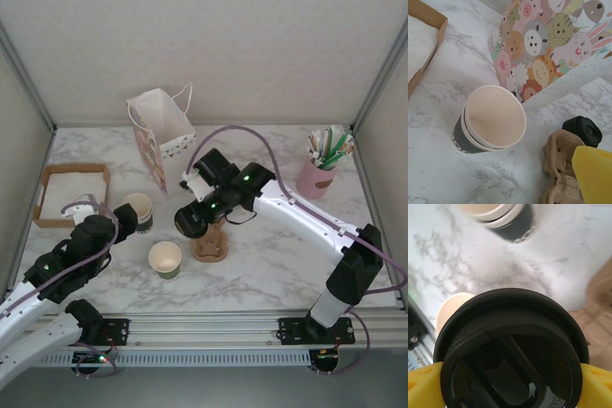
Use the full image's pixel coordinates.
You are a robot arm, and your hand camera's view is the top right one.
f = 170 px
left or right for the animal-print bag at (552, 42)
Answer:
Right for the animal-print bag at (552, 42).
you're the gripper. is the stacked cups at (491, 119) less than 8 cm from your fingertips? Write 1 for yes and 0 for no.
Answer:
0
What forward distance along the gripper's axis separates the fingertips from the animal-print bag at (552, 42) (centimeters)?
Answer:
21.7 cm.
